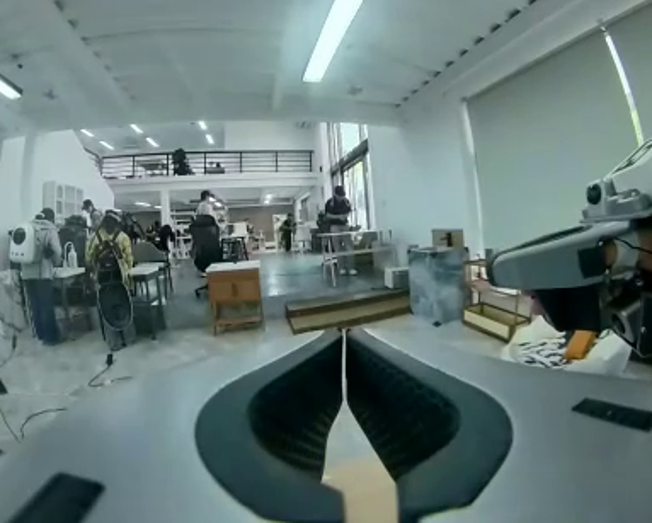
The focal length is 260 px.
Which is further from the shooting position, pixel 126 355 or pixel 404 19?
pixel 126 355

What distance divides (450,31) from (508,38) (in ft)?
1.876

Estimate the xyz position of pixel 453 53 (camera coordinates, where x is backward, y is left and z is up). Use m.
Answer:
(-2.027, -1.402, 2.215)

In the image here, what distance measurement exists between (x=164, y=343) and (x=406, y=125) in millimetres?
4321

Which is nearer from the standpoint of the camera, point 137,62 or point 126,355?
point 137,62

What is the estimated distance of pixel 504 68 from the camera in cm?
174.0

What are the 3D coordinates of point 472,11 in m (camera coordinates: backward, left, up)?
(-1.353, -1.270, 2.097)

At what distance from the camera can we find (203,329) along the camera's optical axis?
3.118m

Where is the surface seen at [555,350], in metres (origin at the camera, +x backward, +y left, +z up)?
(-1.359, -1.488, -0.665)

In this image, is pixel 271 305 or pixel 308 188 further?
pixel 308 188

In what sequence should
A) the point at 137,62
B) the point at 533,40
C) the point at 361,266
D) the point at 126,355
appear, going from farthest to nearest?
1. the point at 361,266
2. the point at 126,355
3. the point at 137,62
4. the point at 533,40

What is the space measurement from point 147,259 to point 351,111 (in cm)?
359.7

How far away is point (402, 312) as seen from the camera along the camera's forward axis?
3.194 metres

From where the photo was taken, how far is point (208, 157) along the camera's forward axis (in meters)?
4.574

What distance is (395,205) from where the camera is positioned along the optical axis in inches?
160.48

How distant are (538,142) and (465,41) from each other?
1.283m

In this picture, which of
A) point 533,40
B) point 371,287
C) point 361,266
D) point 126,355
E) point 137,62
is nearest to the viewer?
point 533,40

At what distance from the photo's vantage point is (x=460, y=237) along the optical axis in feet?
9.228

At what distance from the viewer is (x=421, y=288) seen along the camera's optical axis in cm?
289.8

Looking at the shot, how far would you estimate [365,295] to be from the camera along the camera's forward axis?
3382mm

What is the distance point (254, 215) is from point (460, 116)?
13.809 ft

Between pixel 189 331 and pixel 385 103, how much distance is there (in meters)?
4.166

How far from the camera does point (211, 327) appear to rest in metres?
3.170
